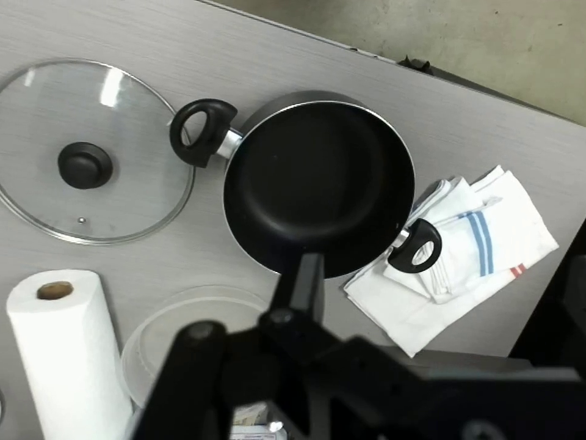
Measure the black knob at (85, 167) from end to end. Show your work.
Actual span ≈ 5.6 cm
Endpoints: (82, 141), (88, 188)
Span in pixels = √((88 - 82)² + (188 - 141)²) = 47 px
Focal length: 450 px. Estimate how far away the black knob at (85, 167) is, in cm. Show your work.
Depth = focal length × actual span / span in pixels = 450 × 5.6 / 47 = 53.6 cm
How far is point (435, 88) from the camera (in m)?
0.630
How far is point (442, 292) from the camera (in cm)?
75.5
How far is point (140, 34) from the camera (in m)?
0.531
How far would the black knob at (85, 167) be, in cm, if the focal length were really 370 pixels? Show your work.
Depth = focal length × actual span / span in pixels = 370 × 5.6 / 47 = 44.1 cm
